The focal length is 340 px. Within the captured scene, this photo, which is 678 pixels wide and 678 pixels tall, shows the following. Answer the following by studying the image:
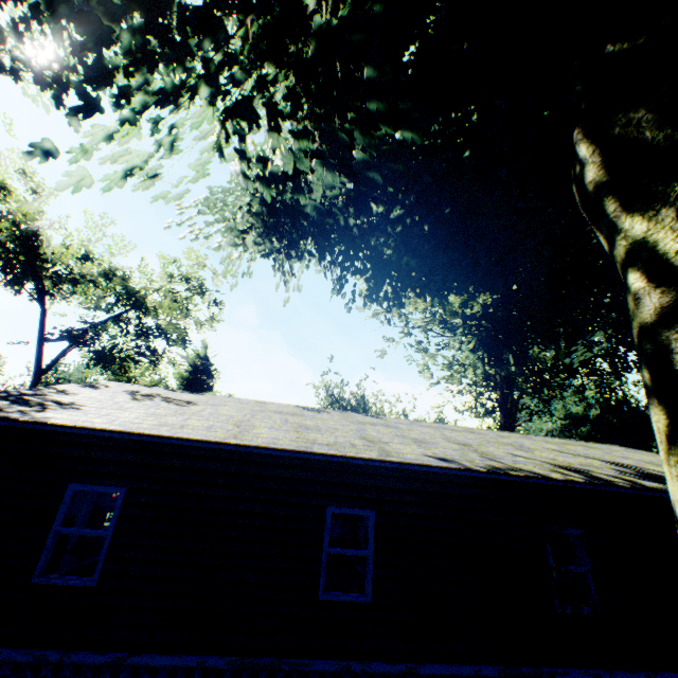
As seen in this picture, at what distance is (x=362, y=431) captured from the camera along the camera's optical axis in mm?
9133

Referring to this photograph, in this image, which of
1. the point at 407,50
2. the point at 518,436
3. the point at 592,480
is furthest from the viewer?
the point at 518,436

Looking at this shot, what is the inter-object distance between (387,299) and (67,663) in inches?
398

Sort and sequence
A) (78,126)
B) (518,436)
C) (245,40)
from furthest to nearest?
(518,436) > (245,40) > (78,126)

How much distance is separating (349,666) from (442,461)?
396cm

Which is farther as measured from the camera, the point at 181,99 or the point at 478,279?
the point at 478,279

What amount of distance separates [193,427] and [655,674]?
10.5 meters

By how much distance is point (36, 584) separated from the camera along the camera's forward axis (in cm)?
585

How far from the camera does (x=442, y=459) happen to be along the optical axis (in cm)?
710

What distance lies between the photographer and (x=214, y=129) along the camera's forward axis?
6.90m

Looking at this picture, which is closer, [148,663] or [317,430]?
[148,663]

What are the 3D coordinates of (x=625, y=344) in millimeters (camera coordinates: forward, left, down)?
(7695, -6505, 132)

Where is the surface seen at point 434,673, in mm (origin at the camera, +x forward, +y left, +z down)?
(6223, -1760, 6135)

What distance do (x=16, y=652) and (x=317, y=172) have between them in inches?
366

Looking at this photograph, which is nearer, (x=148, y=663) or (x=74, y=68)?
(x=74, y=68)

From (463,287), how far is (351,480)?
485 centimetres

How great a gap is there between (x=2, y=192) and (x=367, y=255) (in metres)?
23.0

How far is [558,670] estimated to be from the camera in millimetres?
6605

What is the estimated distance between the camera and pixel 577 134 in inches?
149

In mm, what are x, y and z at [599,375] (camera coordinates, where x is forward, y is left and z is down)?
(22828, -17513, 2461)

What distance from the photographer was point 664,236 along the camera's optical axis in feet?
9.21

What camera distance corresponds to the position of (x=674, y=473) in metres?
2.56

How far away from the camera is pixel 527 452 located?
9.46 metres
